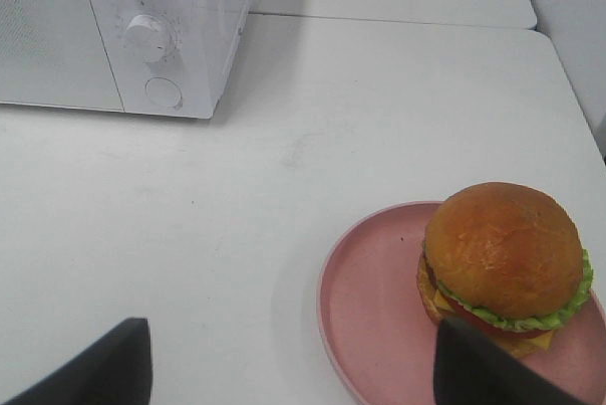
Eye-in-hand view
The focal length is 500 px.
To reach the burger at [505, 263], the hand has to go right.
The remaining forward travel before the fingers are even with the round pink plate at [375, 322] is 0.22 meters.
Projected onto the approach axis, the distance from the fingertips to the burger at [505, 263] comes to 0.17 meters.
